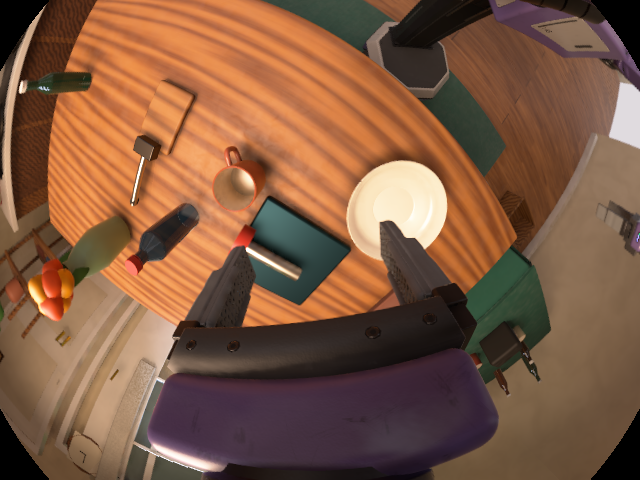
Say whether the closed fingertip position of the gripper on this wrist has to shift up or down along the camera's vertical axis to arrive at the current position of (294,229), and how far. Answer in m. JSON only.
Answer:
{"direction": "up", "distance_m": 0.031}

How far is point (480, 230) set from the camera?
533 millimetres

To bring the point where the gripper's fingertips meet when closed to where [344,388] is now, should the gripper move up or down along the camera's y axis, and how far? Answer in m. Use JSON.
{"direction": "down", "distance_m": 0.028}

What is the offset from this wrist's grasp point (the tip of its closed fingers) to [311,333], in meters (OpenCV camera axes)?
(0.002, 0.021, -0.092)

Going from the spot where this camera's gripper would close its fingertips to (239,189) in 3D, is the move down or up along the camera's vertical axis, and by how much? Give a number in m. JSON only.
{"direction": "up", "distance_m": 0.123}

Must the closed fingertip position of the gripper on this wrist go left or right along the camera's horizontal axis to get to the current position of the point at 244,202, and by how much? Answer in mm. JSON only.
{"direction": "left", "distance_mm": 154}

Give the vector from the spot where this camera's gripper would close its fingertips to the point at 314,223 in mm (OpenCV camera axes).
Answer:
(-8, -46, 351)

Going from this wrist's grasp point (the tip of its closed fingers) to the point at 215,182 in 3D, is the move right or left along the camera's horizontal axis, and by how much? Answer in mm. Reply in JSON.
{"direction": "left", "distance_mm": 195}

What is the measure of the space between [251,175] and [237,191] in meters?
0.120

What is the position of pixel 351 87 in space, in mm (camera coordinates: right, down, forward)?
(65, -313, 368)

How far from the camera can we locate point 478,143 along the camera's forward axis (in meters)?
1.218

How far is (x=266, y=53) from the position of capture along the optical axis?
32.5 cm

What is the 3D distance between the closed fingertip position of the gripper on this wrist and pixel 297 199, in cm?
35.1

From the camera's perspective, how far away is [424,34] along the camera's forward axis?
598 mm

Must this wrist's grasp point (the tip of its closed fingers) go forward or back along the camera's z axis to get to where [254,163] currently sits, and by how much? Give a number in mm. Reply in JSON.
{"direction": "forward", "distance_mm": 270}

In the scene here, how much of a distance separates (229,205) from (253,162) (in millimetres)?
105

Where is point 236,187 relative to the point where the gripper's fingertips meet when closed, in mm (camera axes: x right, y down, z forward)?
(-186, -127, 309)

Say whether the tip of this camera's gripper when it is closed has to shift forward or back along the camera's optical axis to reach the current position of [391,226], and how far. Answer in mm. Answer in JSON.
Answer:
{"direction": "back", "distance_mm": 21}

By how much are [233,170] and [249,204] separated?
118mm

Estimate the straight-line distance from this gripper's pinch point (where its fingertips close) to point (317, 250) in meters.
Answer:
0.371
